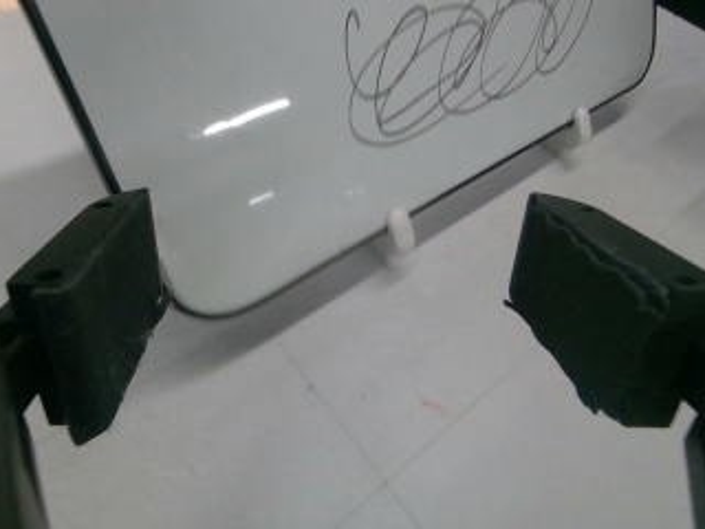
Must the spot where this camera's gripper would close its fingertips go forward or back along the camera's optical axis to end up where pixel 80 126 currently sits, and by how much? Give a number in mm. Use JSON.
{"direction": "forward", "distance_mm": 40}

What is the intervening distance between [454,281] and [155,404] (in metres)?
0.163

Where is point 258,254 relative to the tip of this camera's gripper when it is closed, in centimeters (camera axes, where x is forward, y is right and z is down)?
(9.0, -3.4, 0.0)

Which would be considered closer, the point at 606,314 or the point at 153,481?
the point at 606,314

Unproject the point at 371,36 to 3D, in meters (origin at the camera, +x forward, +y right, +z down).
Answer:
(0.214, 0.008, -0.101)

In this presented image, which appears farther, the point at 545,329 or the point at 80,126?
the point at 80,126

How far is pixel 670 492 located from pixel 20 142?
372mm

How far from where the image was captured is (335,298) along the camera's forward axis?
24.2 centimetres

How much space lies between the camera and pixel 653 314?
7.5 centimetres

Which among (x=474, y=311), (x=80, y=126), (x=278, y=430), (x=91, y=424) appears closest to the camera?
(x=91, y=424)

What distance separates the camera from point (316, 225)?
0.213 metres

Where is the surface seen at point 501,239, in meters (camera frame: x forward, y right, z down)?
(0.292, 0.087, -0.015)

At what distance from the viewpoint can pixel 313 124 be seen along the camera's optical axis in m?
0.203

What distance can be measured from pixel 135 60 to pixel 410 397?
177 mm

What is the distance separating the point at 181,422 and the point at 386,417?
0.289 feet

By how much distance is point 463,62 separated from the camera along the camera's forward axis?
0.253 m

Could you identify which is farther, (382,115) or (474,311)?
(474,311)

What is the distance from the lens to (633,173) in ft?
1.175

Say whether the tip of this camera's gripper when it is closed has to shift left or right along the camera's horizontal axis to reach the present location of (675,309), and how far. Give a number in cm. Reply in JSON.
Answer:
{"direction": "right", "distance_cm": 5.2}

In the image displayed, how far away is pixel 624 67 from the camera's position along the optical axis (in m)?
0.355

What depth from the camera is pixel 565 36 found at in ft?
0.998

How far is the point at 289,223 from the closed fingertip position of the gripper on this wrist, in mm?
100

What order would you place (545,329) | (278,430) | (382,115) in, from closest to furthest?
(545,329) < (278,430) < (382,115)

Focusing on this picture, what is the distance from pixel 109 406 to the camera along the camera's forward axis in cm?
7.6

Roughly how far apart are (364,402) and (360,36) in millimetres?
162

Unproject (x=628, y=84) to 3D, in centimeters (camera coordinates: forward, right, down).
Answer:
(36.4, 19.9, -13.0)

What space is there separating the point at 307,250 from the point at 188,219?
5.7cm
